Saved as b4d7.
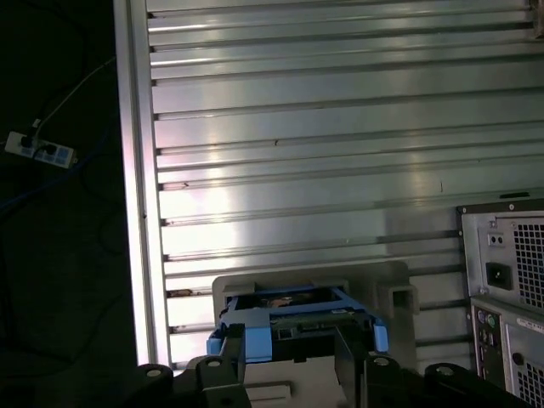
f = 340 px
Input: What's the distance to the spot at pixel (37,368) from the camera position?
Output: roughly 116.5 cm
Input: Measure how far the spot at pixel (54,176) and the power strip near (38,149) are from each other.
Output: roughly 10.6 cm
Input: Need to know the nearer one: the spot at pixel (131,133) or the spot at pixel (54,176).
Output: the spot at pixel (131,133)
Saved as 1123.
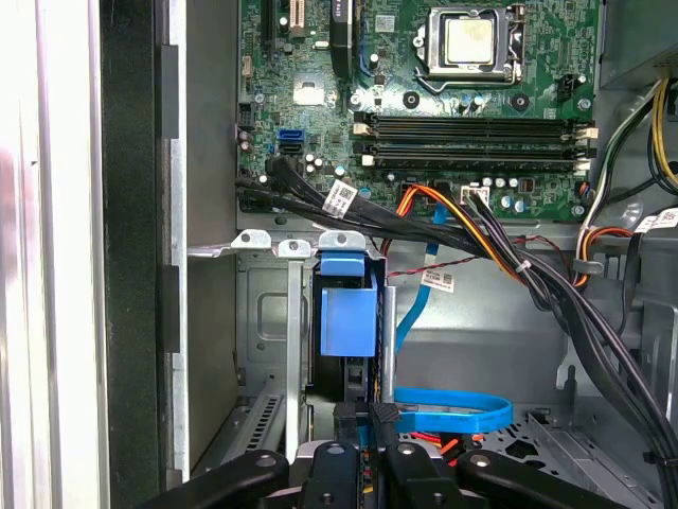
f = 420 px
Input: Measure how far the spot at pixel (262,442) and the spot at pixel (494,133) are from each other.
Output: roughly 25.0 cm
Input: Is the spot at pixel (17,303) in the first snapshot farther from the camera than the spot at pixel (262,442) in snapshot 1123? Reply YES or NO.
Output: YES
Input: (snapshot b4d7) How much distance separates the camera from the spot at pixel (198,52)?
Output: roughly 38.4 cm
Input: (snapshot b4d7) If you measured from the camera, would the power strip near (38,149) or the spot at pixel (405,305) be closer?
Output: the spot at pixel (405,305)
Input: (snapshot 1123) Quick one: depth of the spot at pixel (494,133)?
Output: roughly 28.6 cm
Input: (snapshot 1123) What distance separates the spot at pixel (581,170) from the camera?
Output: roughly 28.1 cm
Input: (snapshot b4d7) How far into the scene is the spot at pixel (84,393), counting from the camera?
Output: roughly 117.2 cm
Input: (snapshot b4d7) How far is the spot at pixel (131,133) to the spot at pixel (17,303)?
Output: roughly 115.5 cm
